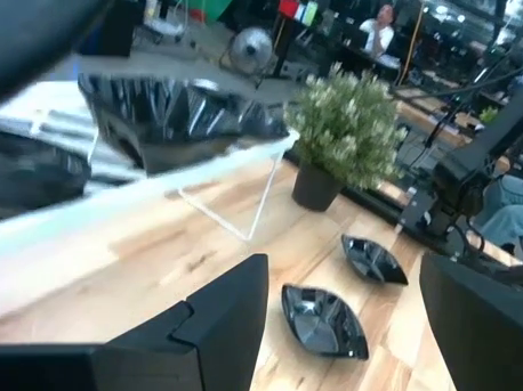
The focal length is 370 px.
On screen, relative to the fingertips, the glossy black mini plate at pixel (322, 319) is lower.
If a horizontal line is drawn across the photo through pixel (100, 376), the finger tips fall above it.
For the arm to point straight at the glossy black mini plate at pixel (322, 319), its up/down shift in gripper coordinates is 18 cm down.
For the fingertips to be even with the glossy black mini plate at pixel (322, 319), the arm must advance 22 cm.
